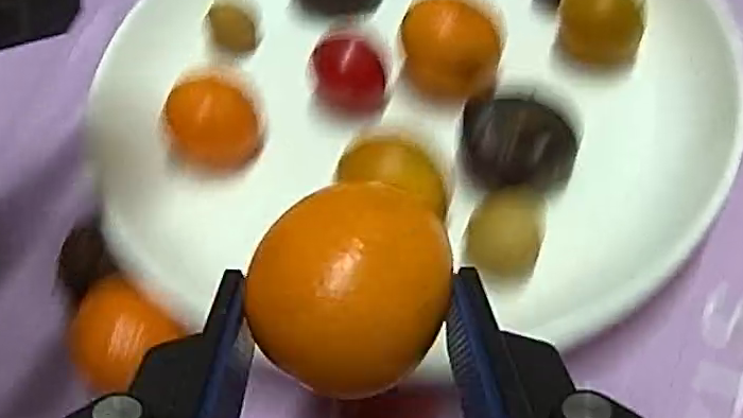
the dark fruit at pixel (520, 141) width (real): 3.9 centimeters.
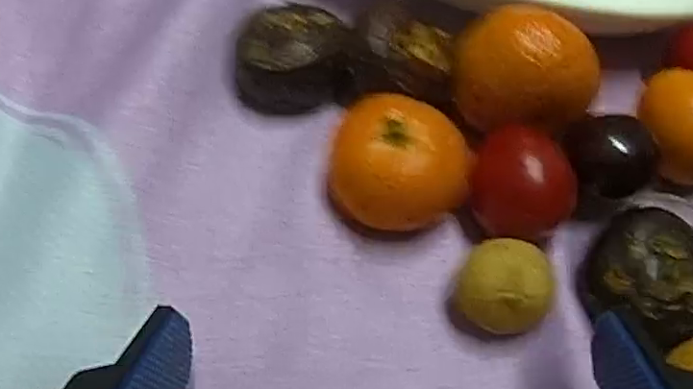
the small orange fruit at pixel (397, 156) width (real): 3.7 centimeters.
